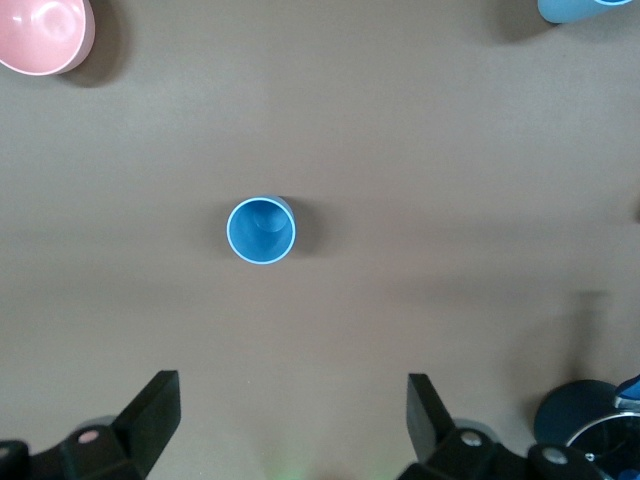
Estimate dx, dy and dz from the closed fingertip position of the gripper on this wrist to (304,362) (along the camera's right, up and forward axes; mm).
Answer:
(-18, -130, 444)

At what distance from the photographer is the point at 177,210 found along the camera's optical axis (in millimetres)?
551

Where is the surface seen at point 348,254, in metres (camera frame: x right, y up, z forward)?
(0.037, -0.019, 0.561)

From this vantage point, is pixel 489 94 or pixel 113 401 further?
pixel 113 401

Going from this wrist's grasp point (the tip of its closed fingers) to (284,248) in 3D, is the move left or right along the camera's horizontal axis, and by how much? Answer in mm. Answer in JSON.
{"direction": "left", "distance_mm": 35}

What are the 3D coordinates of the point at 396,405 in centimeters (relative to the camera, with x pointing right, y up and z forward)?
(11.9, -26.5, 62.3)

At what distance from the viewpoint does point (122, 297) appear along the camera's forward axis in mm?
588

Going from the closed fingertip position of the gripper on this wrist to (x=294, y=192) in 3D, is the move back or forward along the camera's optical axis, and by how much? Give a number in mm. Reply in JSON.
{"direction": "forward", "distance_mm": 376}

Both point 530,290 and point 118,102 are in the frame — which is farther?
point 530,290

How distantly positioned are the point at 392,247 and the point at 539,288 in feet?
0.74

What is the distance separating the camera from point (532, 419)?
62.3 cm

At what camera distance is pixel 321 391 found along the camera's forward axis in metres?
0.62

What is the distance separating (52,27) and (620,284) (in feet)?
2.78

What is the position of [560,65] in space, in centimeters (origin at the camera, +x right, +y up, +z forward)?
(30.4, 22.5, 49.0)

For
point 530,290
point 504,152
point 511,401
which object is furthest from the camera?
point 511,401

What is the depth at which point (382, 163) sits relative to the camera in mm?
527

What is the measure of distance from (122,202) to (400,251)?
0.40 m

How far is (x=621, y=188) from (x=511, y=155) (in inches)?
6.36

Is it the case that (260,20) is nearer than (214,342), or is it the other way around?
(260,20)

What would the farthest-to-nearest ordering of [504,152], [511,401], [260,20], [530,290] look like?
1. [511,401]
2. [530,290]
3. [504,152]
4. [260,20]

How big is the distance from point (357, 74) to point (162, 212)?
0.33 m

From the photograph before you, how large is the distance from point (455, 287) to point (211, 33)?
48.1 centimetres

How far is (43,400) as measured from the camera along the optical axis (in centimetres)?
63.9

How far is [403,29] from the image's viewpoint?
48.4 cm

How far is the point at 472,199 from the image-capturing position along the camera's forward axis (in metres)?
0.54

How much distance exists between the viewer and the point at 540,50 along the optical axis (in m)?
0.49

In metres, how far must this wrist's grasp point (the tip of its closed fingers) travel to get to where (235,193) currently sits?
0.41
